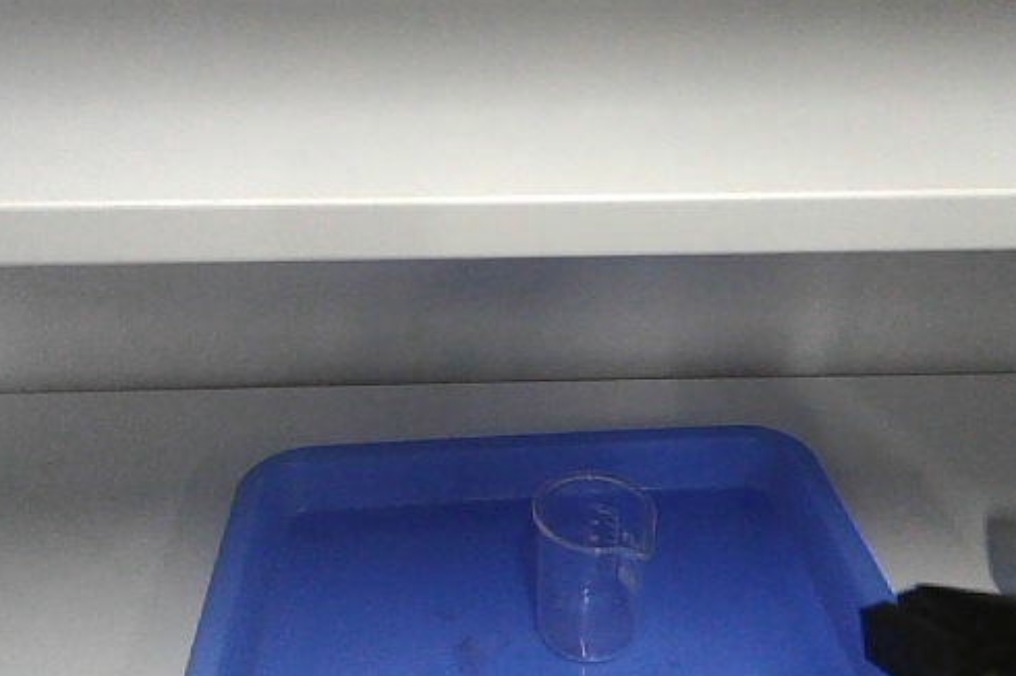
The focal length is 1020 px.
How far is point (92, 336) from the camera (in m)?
0.72
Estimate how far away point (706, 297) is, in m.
0.72
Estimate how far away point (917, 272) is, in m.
0.72
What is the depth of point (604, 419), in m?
0.69
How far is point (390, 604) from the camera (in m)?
0.53
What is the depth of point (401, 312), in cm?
71.7
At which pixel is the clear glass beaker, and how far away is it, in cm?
(587, 592), 52.6 cm
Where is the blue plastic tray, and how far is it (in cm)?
(368, 616), 52.2 cm
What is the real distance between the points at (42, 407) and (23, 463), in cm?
6.9
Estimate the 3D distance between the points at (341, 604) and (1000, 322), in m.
0.51
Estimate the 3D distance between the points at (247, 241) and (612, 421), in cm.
42.8
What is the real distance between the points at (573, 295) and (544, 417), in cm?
9.0
